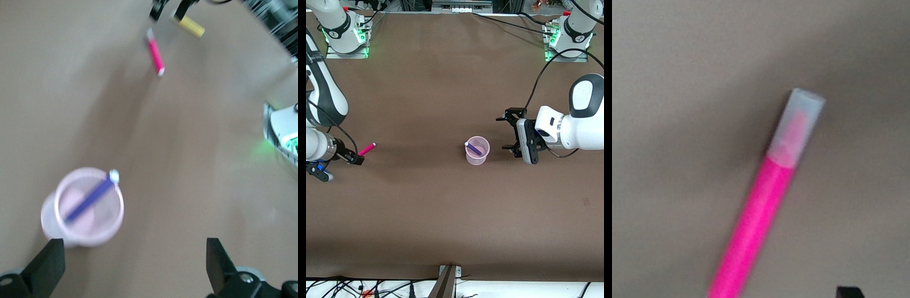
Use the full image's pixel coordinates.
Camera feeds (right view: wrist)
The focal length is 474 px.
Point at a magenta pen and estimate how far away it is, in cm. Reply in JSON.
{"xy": [762, 208], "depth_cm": 23.5}
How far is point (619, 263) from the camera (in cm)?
25.8
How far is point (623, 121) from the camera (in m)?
0.230
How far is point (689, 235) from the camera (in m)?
0.252
